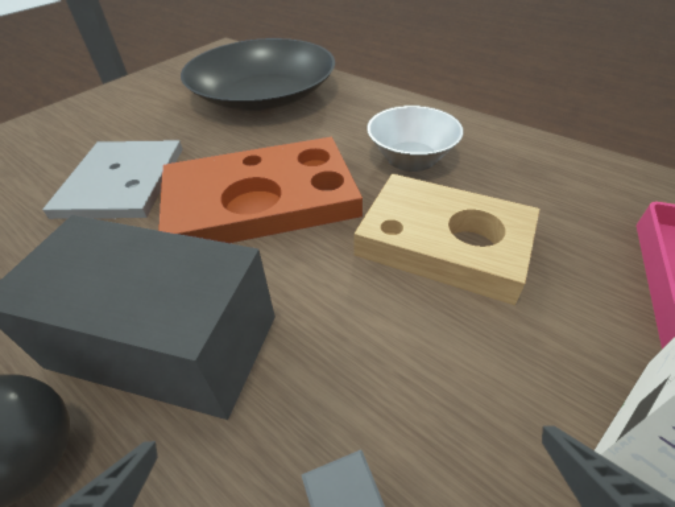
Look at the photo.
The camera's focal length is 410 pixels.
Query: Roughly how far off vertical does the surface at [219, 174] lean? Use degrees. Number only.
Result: 90
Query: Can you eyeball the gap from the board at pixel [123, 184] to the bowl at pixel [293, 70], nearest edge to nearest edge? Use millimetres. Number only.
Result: 55
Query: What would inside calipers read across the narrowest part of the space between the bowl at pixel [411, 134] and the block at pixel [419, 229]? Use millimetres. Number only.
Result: 22
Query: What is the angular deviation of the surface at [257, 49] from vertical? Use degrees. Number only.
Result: 44
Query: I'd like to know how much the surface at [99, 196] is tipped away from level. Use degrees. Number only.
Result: 0
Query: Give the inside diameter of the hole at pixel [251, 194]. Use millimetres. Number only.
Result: 46
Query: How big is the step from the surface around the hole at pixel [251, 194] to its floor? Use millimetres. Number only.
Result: 14
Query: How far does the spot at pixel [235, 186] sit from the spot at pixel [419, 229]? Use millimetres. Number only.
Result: 152
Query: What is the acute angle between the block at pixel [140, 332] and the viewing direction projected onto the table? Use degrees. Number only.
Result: 73
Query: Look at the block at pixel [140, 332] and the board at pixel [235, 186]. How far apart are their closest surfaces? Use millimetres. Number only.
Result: 31
